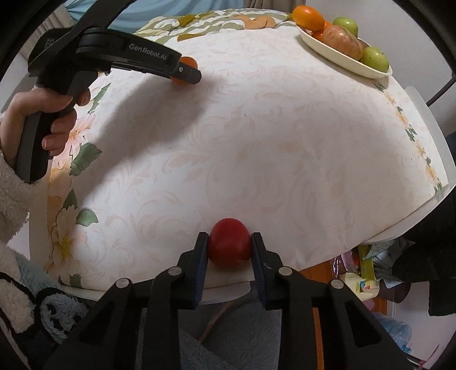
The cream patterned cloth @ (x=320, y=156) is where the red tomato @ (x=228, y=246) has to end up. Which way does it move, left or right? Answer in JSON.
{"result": "right"}
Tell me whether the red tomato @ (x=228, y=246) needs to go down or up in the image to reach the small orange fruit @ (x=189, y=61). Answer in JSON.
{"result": "up"}
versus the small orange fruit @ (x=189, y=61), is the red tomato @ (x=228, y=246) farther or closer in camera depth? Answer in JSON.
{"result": "closer"}
